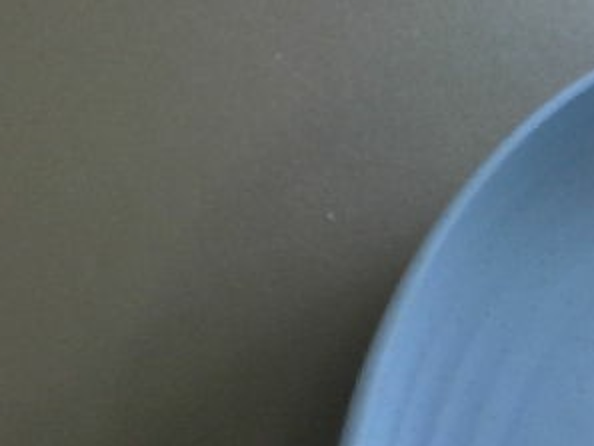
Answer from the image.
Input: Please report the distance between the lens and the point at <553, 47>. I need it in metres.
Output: around 0.210 metres
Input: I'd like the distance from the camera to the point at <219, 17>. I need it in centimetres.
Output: around 18.5 centimetres
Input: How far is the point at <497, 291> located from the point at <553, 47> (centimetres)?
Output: around 6.1 centimetres
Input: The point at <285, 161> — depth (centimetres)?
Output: around 18.7 centimetres
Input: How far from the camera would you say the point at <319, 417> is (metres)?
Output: around 0.184 metres
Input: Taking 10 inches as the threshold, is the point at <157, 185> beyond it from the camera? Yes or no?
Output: no
